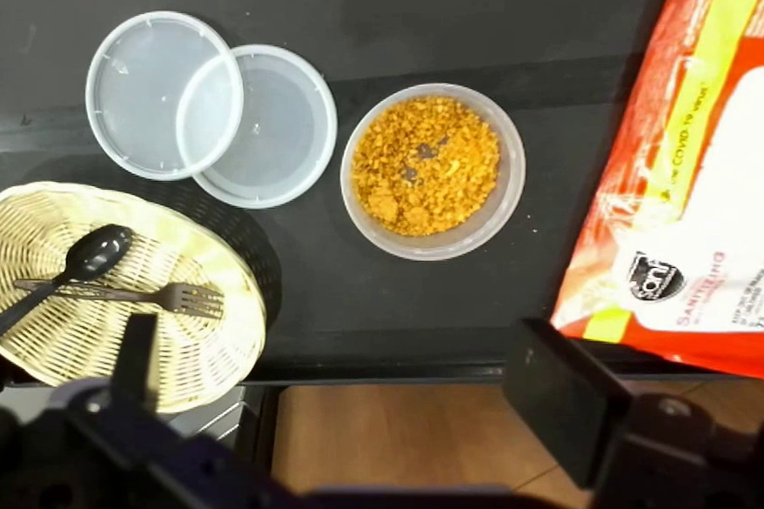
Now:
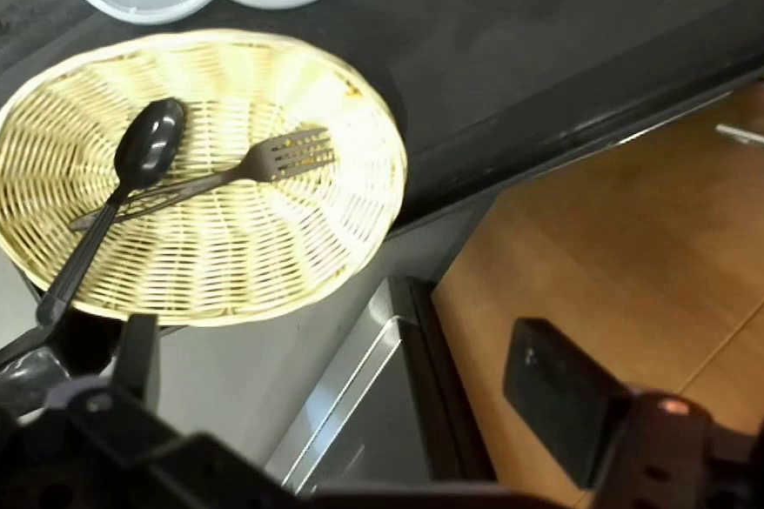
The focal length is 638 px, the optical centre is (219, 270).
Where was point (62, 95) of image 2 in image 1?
[51, 198]
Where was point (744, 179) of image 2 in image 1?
[502, 420]
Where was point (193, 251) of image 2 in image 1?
[98, 335]
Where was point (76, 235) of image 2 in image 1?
[16, 291]
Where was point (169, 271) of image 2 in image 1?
[74, 344]
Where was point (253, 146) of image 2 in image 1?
[170, 283]
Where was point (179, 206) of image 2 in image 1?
[102, 301]
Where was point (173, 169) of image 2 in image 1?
[109, 274]
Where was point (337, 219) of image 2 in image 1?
[207, 358]
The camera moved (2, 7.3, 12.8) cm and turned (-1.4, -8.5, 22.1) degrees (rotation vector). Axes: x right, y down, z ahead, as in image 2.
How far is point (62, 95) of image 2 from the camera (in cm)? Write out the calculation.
In image 1: (51, 198)
Lens distortion: small
With the camera's turn undone = (51, 198) rotated by (1.4, 8.5, -22.1) degrees = (130, 234)
Shift in y = 234 - 95 = 139 px
Pixels from centre = 234 - 270 = -36 px
Depth = (focal length * move down - pixels from centre * move ahead) / shift = (638 * 7.3 - (-36) * 12.8) / 139 = (4657.4 - (-460.8)) / 139 = 5118.2 / 139 = 36.8 cm
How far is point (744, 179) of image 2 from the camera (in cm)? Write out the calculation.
In image 1: (502, 420)
Lens distortion: small
With the camera's turn undone = (502, 420) rotated by (1.4, 8.5, -22.1) degrees = (658, 270)
Shift in y = 270 - 179 = 91 px
Pixels from centre = 270 - 270 = 0 px
Depth = (focal length * move down - pixels from centre * move ahead) / shift = (638 * 7.3 - 0 * 12.8) / 91 = (4657.4 - 0) / 91 = 4657.4 / 91 = 51.2 cm
